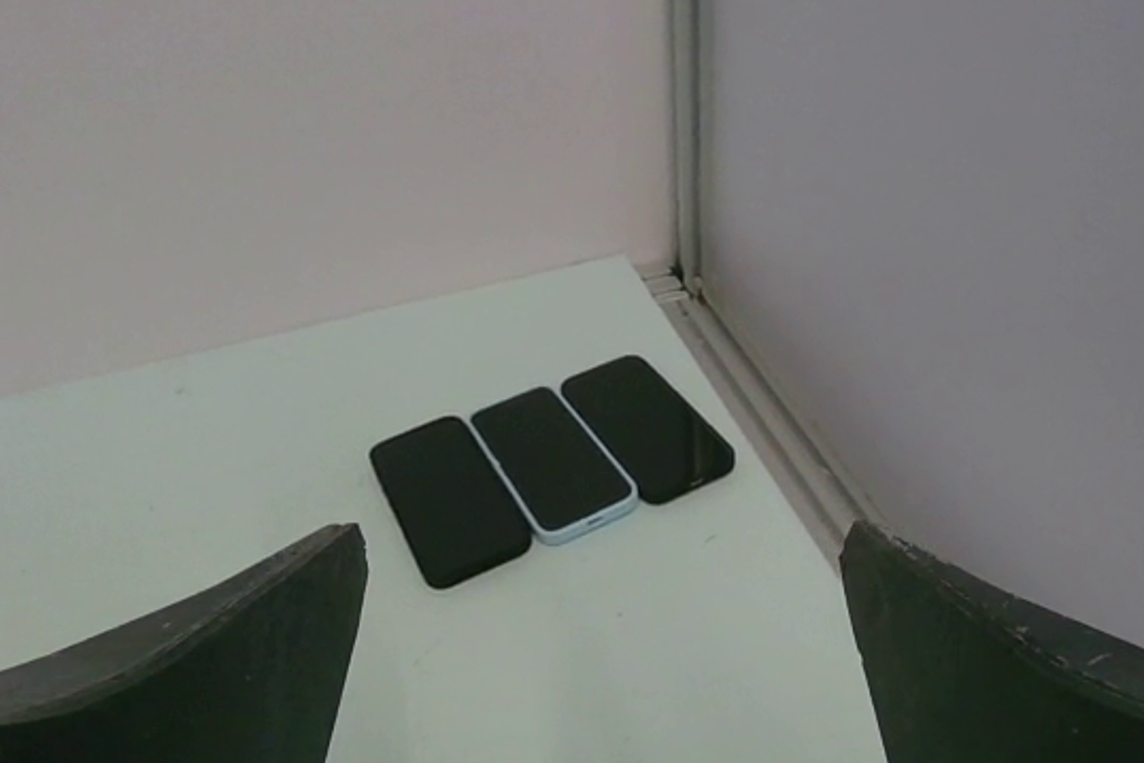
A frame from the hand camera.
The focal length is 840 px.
Prompt: Judging by the image, how wide do you think the black phone at (462,526) is, in centimetres? Use a full sentence.
Response: To grasp the black phone at (462,526), the gripper must open about 7.3 centimeters.

